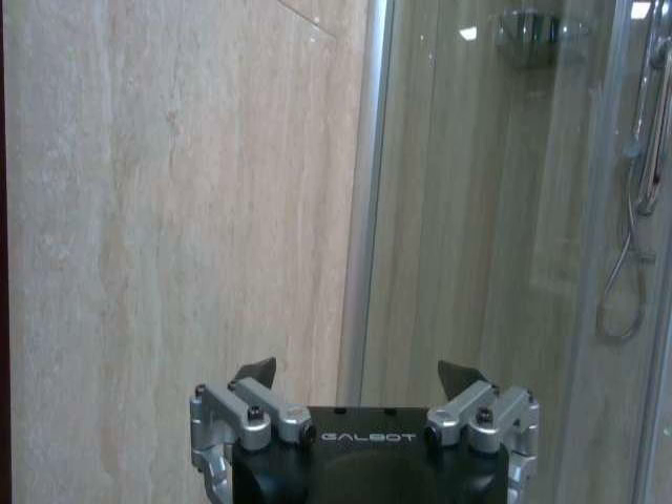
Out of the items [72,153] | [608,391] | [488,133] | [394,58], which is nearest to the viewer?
[72,153]

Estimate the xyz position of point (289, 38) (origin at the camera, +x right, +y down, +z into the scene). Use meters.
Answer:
(-0.079, -0.258, 0.545)

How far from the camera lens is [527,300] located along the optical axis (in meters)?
0.51

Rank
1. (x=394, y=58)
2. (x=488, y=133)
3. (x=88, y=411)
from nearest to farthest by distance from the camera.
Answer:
(x=88, y=411) < (x=488, y=133) < (x=394, y=58)

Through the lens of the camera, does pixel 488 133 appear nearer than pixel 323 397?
Yes

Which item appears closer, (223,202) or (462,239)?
(223,202)

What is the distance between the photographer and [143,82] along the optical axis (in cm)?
41.0

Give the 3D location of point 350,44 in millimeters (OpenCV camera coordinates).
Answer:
(20, -294, 639)

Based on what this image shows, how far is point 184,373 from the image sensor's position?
1.607 feet

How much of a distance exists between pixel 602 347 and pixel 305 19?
1.865 feet

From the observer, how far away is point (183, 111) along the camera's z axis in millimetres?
446

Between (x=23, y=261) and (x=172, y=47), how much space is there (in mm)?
243

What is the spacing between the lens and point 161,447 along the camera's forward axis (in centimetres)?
48.1

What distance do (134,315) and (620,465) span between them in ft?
2.13

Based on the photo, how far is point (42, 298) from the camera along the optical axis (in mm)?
369

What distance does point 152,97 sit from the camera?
1.375 feet

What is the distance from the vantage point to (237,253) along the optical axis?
1.727ft

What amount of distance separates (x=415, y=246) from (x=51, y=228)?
516 mm

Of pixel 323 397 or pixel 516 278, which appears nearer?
pixel 516 278

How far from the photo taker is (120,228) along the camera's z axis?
0.41 meters

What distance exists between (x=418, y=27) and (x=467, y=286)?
363 mm

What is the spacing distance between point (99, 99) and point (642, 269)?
672mm

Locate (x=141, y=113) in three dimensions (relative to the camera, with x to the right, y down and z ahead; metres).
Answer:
(-0.238, -0.127, 0.412)
